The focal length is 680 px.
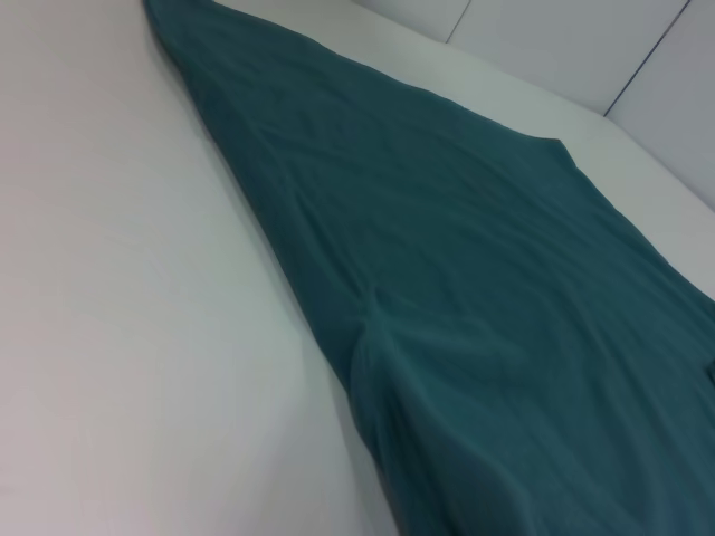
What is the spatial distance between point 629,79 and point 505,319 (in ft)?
3.294

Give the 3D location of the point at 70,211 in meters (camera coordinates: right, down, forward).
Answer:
(-0.127, -0.028, 0.312)

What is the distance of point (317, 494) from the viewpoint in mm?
256

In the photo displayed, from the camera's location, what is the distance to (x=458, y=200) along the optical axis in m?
0.567

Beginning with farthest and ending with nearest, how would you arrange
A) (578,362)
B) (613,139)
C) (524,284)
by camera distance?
(613,139) > (524,284) > (578,362)

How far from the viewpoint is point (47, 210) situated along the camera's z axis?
0.305m

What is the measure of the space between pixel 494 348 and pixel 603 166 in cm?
65.2

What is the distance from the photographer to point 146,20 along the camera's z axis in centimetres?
55.1

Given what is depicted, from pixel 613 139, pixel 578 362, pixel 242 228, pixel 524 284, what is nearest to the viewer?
pixel 242 228

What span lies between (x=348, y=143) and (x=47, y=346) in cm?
34.3

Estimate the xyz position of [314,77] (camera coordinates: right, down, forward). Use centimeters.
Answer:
(-3.3, -18.2, 63.5)

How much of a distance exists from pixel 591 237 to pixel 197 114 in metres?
0.401

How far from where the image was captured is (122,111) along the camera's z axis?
410 millimetres

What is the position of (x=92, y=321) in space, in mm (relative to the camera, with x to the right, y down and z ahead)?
(-100, 19, 266)

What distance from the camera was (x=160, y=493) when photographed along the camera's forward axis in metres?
0.224

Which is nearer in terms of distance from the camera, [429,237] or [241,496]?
[241,496]

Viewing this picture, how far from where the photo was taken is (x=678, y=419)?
0.441 meters

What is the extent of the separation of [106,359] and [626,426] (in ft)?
0.966

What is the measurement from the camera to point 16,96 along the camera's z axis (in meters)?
0.366

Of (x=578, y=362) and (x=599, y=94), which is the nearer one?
(x=578, y=362)

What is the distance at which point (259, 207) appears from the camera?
390 mm

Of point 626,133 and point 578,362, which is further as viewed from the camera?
point 626,133

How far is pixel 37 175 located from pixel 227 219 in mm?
95
